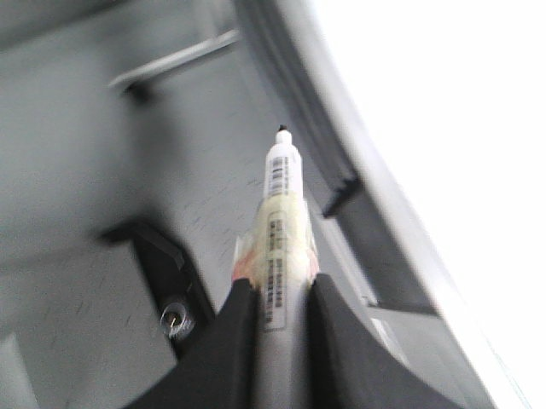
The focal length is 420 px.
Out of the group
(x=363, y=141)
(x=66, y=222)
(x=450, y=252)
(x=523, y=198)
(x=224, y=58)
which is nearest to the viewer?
(x=523, y=198)

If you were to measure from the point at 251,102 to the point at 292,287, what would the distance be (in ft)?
3.688

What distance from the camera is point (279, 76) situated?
52.0 centimetres

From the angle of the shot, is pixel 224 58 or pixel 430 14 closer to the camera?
pixel 430 14

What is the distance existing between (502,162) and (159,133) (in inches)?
41.60

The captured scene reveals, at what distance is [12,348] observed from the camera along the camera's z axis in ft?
1.673

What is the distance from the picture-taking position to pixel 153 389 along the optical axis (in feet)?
0.215

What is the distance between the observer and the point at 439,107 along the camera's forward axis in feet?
0.819

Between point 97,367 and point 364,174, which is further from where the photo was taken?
point 97,367

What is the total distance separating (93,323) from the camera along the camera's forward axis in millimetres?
674

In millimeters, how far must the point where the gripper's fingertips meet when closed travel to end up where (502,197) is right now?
176

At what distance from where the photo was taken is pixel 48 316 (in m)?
0.591

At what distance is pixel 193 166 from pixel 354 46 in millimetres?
916

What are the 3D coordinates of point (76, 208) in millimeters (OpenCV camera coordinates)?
(-533, 34, 1121)

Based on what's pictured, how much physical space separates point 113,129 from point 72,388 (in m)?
0.776

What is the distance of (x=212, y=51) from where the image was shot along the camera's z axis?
3.844ft

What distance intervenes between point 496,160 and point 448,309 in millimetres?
99

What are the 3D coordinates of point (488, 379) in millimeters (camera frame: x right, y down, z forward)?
(130, 113, 259)

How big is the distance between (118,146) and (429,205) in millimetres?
1055

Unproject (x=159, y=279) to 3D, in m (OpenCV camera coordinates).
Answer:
(-0.265, 0.190, 0.945)

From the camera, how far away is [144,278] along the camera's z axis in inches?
36.09

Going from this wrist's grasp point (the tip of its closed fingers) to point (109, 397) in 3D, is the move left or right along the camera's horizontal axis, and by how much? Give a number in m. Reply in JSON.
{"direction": "left", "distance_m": 0.248}

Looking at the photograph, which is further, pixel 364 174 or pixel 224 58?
pixel 224 58

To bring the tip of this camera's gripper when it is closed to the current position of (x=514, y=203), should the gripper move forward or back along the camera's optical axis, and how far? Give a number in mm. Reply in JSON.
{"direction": "forward", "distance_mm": 115}

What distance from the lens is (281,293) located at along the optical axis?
0.106 meters

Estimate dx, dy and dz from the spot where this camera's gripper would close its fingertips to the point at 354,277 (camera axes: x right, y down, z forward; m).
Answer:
(0.124, 0.099, 0.550)

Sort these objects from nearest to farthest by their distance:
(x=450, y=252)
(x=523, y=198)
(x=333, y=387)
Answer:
(x=333, y=387), (x=523, y=198), (x=450, y=252)
